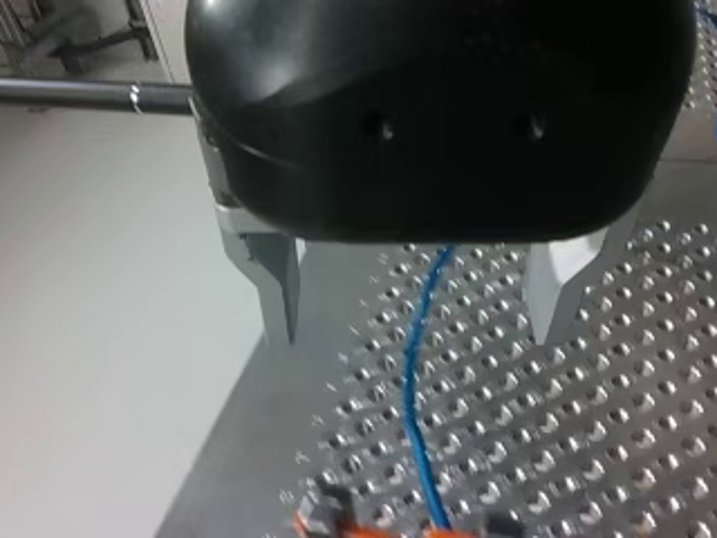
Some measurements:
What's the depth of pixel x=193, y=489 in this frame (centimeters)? 30.0 centimeters
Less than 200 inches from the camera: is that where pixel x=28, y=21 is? Yes
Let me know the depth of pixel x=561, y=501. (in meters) 0.276 meters
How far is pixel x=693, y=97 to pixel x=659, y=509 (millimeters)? 334 millimeters
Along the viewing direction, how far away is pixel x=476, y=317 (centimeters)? 36.0 centimeters
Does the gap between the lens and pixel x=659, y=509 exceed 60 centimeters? No
